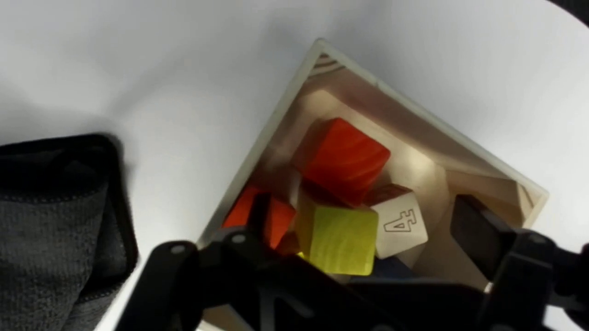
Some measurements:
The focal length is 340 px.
Depth of the yellow block at pixel [344, 239] from the viewer? (in inches) Tell me briefly. Answer: Around 6.0 in.
How far from the camera would you say the point at [312, 74] is? (in inches) Tell me briefly. Answer: 5.7 in.
Let me check the distance from the yellow block at pixel [344, 239] to the red block at pixel [280, 219]. (in inches) Tell me briefly. Answer: Roughly 1.5 in.
The point at [294, 15] or the low wooden tray at pixel [437, 120]: which one is farther away from the camera? Answer in a sentence. Answer: The farther one is the point at [294, 15].
How do the mostly hidden blue block at pixel [389, 268] and the point at [567, 84] compare, which is closer to the camera? Answer in a sentence. Answer: The closer one is the mostly hidden blue block at pixel [389, 268].
How far is the red block at pixel [280, 219] from where the picture was taken? (in inches) Tell me briefly. Answer: About 6.9 in from the camera.
From the camera's point of view, which is nearer: the point at [200, 48] or the point at [327, 229]? Tell me briefly. Answer: Closer: the point at [327, 229]
Tell me the distance from the viewpoint to the point at [411, 95]. (in inches) Tell me briefly. Answer: Looks like 8.4 in.
